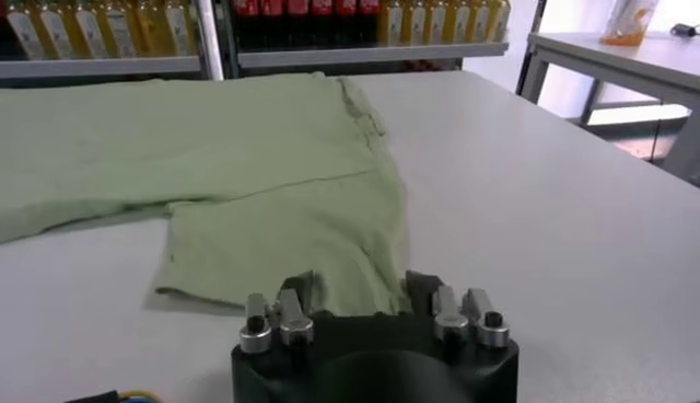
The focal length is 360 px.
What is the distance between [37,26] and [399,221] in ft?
3.81

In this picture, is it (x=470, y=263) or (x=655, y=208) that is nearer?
(x=470, y=263)

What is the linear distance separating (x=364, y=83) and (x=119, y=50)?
806 mm

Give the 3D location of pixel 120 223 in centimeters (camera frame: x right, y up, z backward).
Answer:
(-18.1, -1.6, -27.5)

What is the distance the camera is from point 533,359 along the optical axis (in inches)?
7.14

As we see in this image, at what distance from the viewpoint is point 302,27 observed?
106.4 centimetres

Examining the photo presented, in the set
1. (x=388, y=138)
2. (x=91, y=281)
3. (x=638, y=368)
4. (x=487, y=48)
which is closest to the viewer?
(x=638, y=368)

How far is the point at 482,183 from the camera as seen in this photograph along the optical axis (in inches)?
12.91

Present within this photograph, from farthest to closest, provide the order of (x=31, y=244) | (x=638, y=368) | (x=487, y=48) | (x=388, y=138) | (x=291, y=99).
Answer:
1. (x=487, y=48)
2. (x=291, y=99)
3. (x=388, y=138)
4. (x=31, y=244)
5. (x=638, y=368)

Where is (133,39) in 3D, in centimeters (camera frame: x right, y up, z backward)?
(-60.7, 44.9, -97.9)

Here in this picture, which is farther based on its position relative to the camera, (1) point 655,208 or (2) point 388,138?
(2) point 388,138

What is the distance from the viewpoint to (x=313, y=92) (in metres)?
0.53

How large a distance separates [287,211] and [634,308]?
23.8 cm

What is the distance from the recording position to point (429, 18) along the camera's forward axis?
1116 mm

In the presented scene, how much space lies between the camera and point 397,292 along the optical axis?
0.21 metres

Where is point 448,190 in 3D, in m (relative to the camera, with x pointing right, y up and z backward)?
(0.084, 0.012, -0.318)

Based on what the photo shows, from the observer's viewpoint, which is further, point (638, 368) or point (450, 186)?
point (450, 186)

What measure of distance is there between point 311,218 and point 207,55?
0.83 m

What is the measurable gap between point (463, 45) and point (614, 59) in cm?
47.0

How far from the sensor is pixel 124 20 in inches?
37.30

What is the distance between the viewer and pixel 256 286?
8.63 inches

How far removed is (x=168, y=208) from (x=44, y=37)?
3.353 feet

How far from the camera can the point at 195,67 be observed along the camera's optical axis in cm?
102.6
